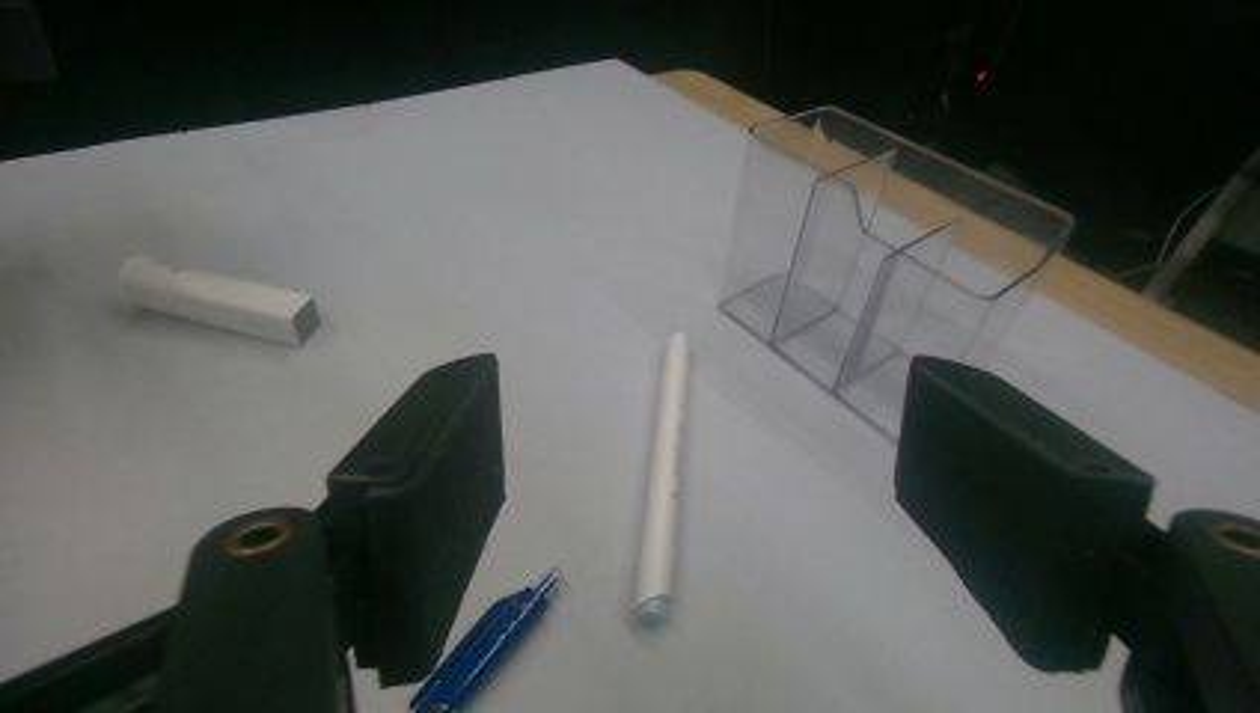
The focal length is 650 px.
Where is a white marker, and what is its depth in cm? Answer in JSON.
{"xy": [260, 310], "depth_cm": 29.9}
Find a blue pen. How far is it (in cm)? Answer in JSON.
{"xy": [509, 619], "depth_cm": 21.4}
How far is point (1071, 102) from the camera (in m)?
1.64
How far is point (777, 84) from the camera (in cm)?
154.2
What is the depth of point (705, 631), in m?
0.22
